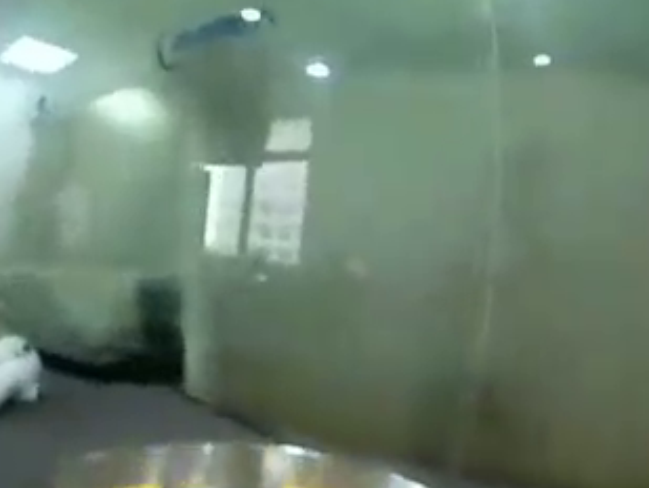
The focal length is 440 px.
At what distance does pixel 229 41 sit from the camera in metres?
0.600

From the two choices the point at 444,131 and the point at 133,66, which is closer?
the point at 444,131

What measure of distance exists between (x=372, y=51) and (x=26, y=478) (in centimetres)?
56.4

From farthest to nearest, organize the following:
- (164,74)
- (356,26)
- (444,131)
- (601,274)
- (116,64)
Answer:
(116,64)
(164,74)
(356,26)
(444,131)
(601,274)

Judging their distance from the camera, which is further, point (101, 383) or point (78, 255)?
point (78, 255)

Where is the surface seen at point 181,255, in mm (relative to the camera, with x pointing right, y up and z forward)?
(-210, -16, 629)

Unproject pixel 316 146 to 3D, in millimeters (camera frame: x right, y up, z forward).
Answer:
(-7, 118, 528)

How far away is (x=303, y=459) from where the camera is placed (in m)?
0.217

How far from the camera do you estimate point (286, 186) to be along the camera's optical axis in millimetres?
546

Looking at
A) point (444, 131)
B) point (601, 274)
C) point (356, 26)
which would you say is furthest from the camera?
point (356, 26)

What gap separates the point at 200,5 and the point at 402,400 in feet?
2.151

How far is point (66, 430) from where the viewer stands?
0.359 m

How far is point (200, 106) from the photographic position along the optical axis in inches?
24.47

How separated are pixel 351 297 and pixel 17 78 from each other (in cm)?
117.4

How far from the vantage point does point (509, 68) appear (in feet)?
1.381

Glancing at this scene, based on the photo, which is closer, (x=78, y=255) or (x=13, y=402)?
(x=13, y=402)

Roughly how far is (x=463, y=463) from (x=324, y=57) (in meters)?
0.497

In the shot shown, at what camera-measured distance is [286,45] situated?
1.816ft

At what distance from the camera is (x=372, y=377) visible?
47.8 cm

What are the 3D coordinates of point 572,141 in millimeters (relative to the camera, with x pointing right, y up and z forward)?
(256, 105, 389)

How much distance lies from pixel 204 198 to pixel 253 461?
0.458 meters

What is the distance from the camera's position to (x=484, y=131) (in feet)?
1.426

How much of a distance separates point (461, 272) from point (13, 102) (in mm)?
1239
